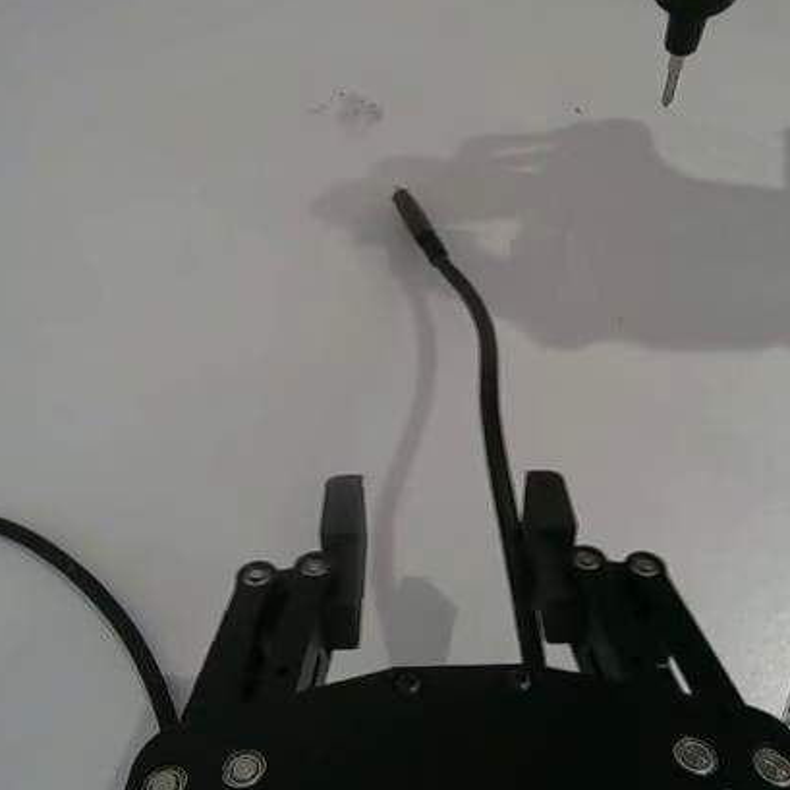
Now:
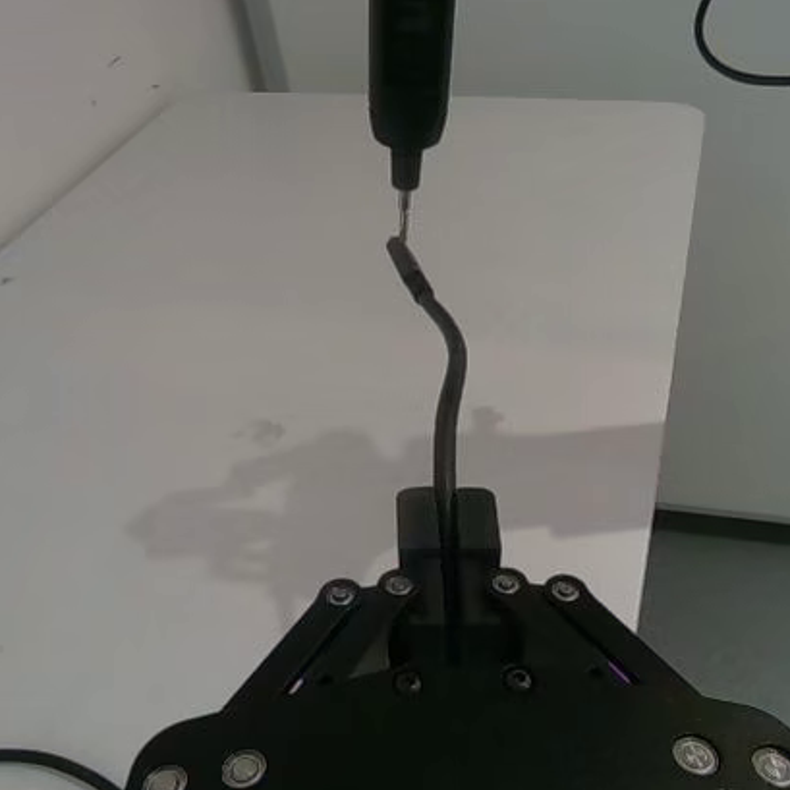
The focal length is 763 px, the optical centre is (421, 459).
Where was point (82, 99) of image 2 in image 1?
out of view
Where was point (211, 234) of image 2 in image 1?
out of view
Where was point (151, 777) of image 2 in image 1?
on the gripper
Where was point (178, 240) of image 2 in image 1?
out of view
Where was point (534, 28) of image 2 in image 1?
out of view
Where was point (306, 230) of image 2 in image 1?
out of view
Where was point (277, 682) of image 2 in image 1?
on the gripper
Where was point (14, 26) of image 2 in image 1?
out of view
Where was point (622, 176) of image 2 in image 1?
out of view
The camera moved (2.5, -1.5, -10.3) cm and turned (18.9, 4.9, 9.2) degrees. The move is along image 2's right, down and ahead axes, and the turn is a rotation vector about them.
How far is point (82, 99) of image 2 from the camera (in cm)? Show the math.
In image 1: out of view, so can't triangulate
Estimated depth ~ 68.2 cm
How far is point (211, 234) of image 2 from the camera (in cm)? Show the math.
In image 1: out of view, so can't triangulate
Estimated depth ~ 63.3 cm
